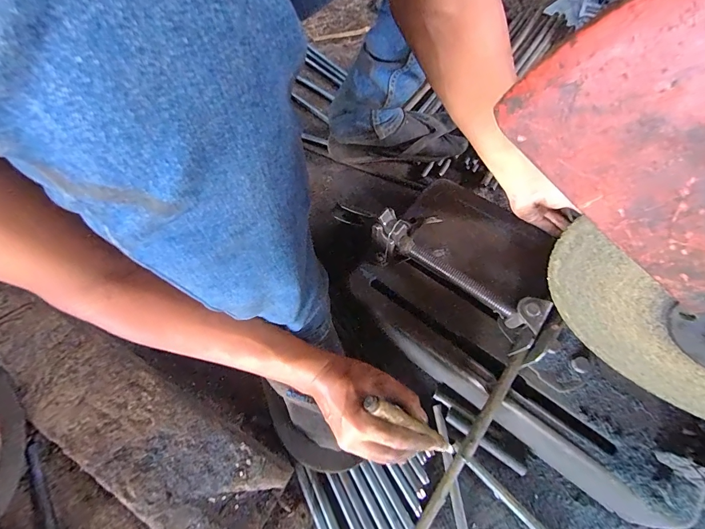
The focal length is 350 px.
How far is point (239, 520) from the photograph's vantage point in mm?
383

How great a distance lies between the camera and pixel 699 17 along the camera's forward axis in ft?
0.34

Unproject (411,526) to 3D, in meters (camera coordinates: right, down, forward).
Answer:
(0.068, 0.303, 0.402)

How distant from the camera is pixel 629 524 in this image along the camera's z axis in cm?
39.9

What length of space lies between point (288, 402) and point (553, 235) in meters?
0.43

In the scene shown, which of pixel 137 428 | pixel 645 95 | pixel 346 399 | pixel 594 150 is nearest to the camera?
pixel 645 95

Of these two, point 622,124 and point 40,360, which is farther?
point 40,360

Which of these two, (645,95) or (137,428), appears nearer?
(645,95)

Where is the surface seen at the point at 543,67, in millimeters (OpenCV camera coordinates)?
(79, -82, 144)

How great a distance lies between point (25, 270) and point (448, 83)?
38.6 centimetres

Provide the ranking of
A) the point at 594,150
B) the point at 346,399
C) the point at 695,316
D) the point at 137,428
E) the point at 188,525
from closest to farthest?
the point at 594,150 → the point at 695,316 → the point at 346,399 → the point at 188,525 → the point at 137,428

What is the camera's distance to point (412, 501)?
41.3 centimetres

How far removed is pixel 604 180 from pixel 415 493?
41.0 cm

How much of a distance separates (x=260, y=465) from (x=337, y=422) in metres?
0.13

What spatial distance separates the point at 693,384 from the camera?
0.772 feet

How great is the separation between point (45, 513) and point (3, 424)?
12.3 centimetres

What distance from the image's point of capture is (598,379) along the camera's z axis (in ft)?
1.35

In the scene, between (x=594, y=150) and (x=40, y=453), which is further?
(x=40, y=453)

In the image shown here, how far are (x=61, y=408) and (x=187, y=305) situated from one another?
0.885 ft

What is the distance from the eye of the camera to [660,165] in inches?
5.29

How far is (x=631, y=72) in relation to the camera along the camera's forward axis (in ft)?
0.40

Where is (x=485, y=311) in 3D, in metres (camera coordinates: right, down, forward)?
(0.175, 0.061, 0.455)

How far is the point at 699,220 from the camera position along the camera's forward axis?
13.8 centimetres
